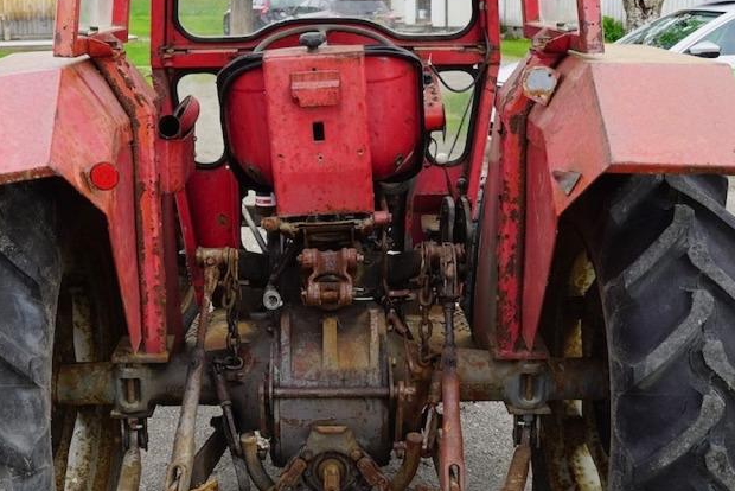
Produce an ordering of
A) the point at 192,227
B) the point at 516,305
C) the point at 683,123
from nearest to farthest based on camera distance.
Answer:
the point at 683,123, the point at 516,305, the point at 192,227

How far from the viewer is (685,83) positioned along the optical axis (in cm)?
251

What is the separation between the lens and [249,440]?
2.91 m

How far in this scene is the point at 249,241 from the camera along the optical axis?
6031 millimetres

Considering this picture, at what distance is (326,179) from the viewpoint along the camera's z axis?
110 inches

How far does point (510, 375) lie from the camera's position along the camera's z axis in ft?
9.50

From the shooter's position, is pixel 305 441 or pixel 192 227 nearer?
pixel 305 441

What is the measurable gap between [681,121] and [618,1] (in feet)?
80.9

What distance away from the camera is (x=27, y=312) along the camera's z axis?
2409 millimetres

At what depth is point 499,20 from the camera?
3806mm

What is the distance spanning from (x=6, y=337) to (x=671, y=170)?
1464 millimetres

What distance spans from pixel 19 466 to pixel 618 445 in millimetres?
1304

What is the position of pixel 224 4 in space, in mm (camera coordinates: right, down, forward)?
(-503, -848, 3792)

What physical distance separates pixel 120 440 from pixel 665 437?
154 cm

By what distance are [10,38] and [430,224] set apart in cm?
3274

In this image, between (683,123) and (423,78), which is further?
(423,78)

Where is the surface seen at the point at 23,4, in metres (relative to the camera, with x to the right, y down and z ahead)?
(-10.81, -7.56, 33.55)

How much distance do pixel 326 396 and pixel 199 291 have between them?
641 mm

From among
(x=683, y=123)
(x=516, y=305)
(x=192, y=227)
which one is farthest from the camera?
(x=192, y=227)

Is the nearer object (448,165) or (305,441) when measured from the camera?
(305,441)

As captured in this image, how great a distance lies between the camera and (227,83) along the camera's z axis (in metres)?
2.99

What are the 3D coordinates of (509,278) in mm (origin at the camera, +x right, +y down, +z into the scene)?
(359, 81, 2819)

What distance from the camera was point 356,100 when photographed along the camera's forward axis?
2.75m
